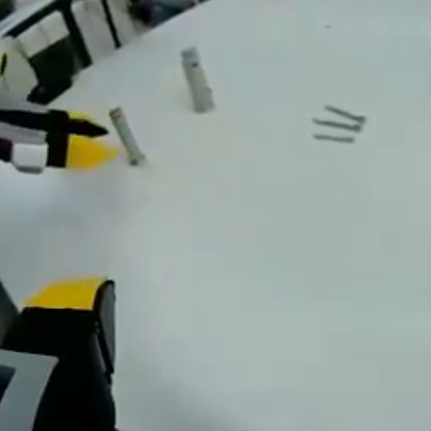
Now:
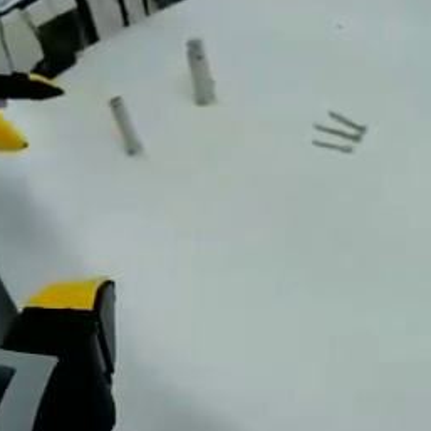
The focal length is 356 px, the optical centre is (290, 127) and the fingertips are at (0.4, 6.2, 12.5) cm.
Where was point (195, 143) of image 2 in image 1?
[196, 149]
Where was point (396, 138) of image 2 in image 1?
[393, 127]
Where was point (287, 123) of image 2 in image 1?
[284, 124]
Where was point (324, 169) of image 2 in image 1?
[323, 164]
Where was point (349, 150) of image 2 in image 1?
[350, 139]
